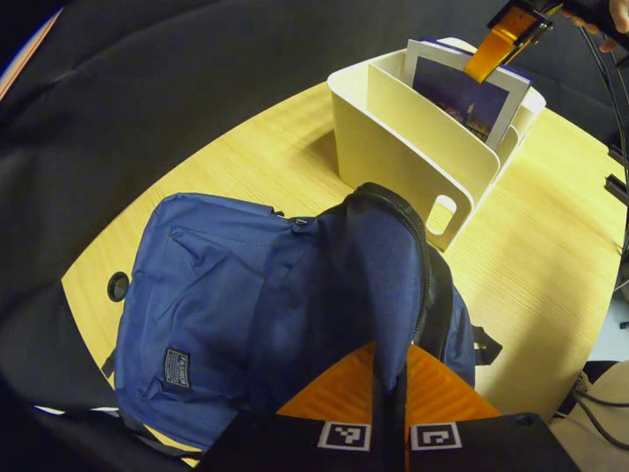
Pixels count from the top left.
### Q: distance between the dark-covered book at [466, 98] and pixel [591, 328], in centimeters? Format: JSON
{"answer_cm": 44.5}

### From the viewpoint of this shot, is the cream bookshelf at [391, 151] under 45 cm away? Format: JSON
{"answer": true}

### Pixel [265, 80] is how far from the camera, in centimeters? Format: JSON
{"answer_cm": 47.3}

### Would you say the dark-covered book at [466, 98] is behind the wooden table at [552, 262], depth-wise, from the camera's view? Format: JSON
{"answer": false}

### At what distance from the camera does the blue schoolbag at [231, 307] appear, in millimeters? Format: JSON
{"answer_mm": 297}

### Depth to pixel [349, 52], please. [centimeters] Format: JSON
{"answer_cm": 53.6}

